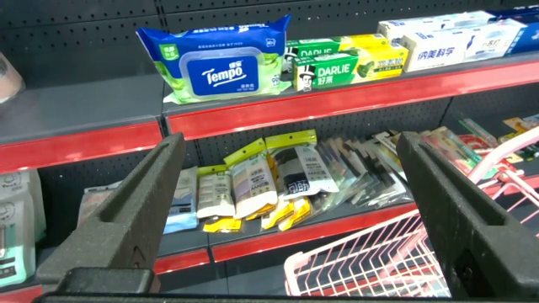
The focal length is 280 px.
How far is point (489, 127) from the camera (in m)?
1.004
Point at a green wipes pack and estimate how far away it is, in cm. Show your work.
Pixel: (217, 62)
Edges: (155, 66), (282, 55)
Size in pixels = √((282 − 155)² + (66 − 55)²) = 127 px
True size ≈ 17.8 cm
Distance = focal length × true size ÷ size in pixels = 280 × 17.8 ÷ 127 = 39.2 cm
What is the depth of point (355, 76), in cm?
45.2
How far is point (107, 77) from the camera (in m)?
0.493
